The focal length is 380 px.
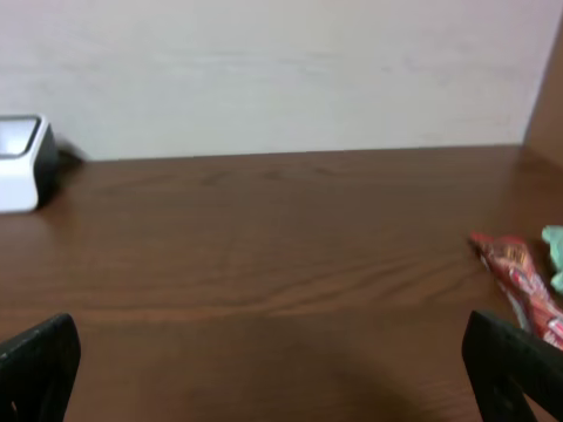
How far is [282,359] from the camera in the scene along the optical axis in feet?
0.931

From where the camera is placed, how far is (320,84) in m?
0.571

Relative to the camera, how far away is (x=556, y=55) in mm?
598

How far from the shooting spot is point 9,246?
0.386 meters

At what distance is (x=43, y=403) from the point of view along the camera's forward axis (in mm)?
79

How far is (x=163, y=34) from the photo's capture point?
500 millimetres

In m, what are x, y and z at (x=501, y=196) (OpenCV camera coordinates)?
(0.291, -0.019, 0.514)

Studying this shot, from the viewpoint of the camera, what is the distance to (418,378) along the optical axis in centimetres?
27.5

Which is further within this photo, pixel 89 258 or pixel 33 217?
pixel 33 217

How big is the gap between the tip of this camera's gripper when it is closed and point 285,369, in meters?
0.199

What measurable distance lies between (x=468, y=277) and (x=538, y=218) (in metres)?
0.173

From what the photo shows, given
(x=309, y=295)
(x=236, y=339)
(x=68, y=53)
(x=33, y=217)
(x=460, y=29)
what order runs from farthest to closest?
(x=460, y=29) → (x=68, y=53) → (x=33, y=217) → (x=309, y=295) → (x=236, y=339)

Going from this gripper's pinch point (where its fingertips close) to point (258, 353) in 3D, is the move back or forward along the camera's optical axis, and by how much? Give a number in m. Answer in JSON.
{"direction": "forward", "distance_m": 0.193}

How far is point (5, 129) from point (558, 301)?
62.9 centimetres

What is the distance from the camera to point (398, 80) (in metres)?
0.588

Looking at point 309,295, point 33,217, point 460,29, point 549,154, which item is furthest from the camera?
point 549,154

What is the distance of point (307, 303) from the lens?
0.335m

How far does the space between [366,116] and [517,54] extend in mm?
250

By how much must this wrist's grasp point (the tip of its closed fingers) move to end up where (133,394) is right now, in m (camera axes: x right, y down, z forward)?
(-0.097, 0.091, 0.160)

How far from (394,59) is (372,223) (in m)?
0.278

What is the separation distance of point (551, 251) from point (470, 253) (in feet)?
0.242

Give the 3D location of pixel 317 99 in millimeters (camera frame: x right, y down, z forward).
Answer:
(54, -170, 581)

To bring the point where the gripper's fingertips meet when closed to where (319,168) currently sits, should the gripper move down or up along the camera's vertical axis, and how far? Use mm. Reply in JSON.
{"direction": "up", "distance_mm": 98}

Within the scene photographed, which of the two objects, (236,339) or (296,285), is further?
(296,285)

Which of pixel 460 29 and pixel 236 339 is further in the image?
pixel 460 29

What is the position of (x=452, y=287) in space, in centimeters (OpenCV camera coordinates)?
(15.7, 7.1, 35.8)

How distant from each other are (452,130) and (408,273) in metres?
0.377
